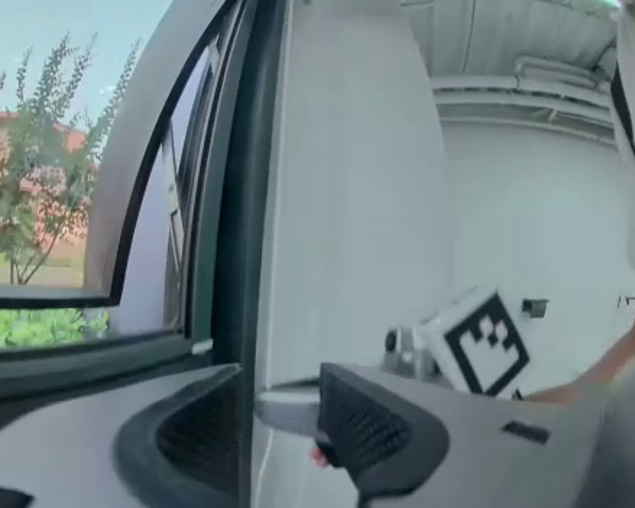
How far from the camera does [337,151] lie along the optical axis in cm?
27.2

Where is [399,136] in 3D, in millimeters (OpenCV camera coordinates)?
(105, -143, 249)

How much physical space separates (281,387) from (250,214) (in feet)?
0.653

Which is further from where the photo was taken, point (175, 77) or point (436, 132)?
point (175, 77)

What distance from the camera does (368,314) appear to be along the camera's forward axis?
0.240m

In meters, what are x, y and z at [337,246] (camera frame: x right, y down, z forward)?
(0.024, -0.009, 0.260)

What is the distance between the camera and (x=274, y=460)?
24.0 centimetres

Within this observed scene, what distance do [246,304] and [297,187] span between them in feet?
0.547

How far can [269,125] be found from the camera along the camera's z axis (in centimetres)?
29.4

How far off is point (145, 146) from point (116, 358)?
1.122 feet

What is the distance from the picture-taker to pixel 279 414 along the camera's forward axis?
12.4cm

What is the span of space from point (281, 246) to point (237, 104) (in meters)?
0.233

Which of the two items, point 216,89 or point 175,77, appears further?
point 175,77

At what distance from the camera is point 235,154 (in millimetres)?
274

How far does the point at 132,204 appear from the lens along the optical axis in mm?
284

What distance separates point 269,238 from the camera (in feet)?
0.934

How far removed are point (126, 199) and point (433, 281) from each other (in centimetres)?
46.1

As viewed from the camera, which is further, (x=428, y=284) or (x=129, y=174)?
(x=129, y=174)

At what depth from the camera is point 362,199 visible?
0.258 meters

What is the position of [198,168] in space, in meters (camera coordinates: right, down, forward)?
(-0.142, -0.107, 0.231)

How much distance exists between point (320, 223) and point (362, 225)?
51 mm
